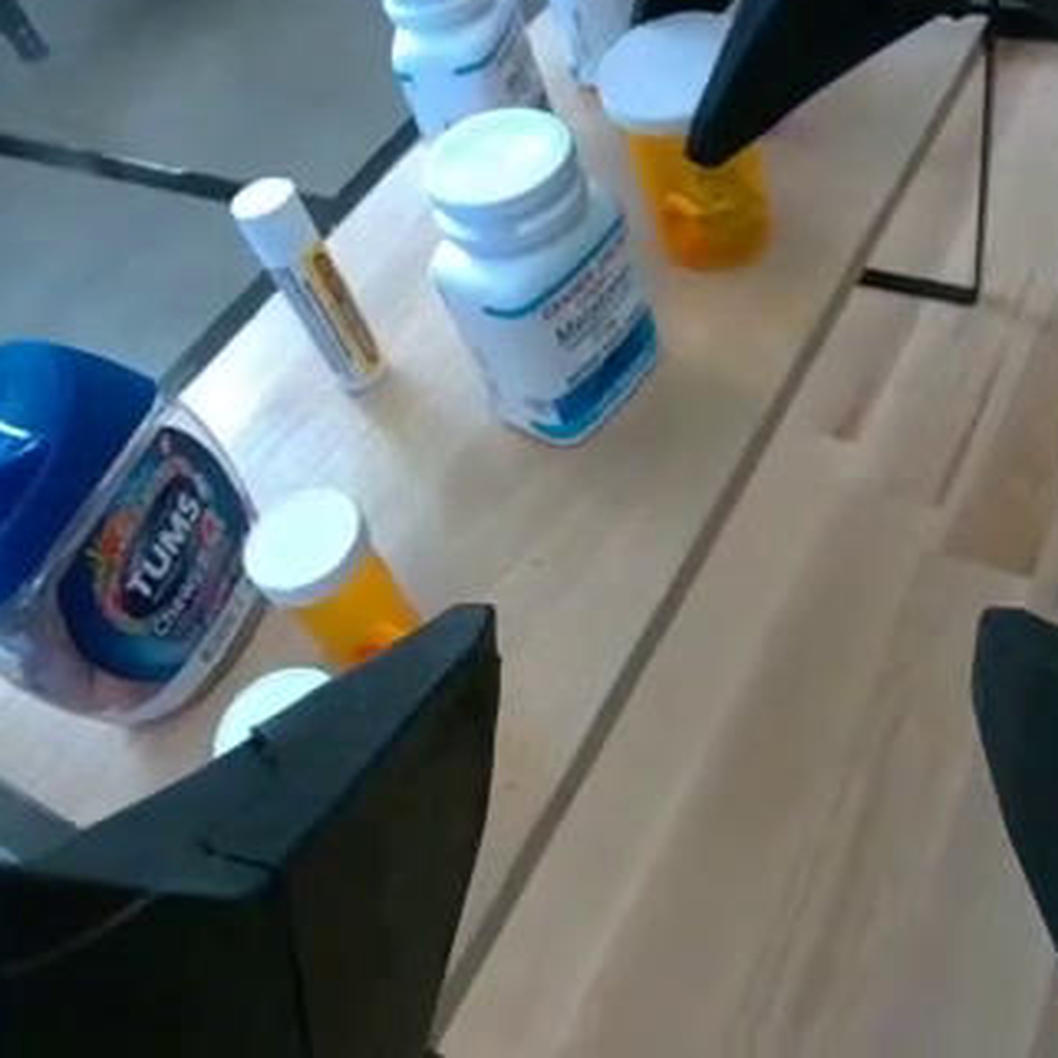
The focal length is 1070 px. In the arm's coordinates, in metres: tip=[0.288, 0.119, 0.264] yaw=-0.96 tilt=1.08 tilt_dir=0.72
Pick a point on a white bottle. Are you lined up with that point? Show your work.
White bottle: pixel (548, 275)
Going straight down, the gripper lands: below the image
Gap right in the image ≈ -0.055 m
Gap up in the image ≈ 0.163 m
Image right, in the arm's axes = (cos(yaw), sin(yaw)) = (cos(-0.96), sin(-0.96)) = (0.574, -0.819)
Image up, in the arm's axes = (-sin(yaw), cos(yaw)) = (0.819, 0.574)
Move = gap right × image right + gap up × image up = -0.055 × (0.574, -0.819) + 0.163 × (0.819, 0.574) = (0.102, 0.139) m
Target = tip + move = (0.288, 0.119) + (0.102, 0.139) = (0.390, 0.258) m
Distance to move = √(0.102² + 0.139²) = 0.172 m
Lined up (within 0.02 m)? 0.172 ≥ 0.02, so no
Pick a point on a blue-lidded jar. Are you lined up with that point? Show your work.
Blue-lidded jar: pixel (64, 532)
Going straight down, the gripper lands: below the image
Gap right in the image ≈ -0.158 m
Gap up in the image ≈ 0.086 m
Image right, in the arm's axes = (cos(yaw), sin(yaw)) = (cos(-0.96), sin(-0.96)) = (0.574, -0.819)
Image up, in the arm's axes = (-sin(yaw), cos(yaw)) = (0.819, 0.574)
Move = gap right × image right + gap up × image up = -0.158 × (0.574, -0.819) + 0.086 × (0.819, 0.574) = (-0.020, 0.179) m
Target = tip + move = (0.288, 0.119) + (-0.020, 0.179) = (0.268, 0.298) m
Distance to move = √((-0.020)² + 0.179²) = 0.180 m
Lined up (within 0.02 m)? 0.180 ≥ 0.02, so no
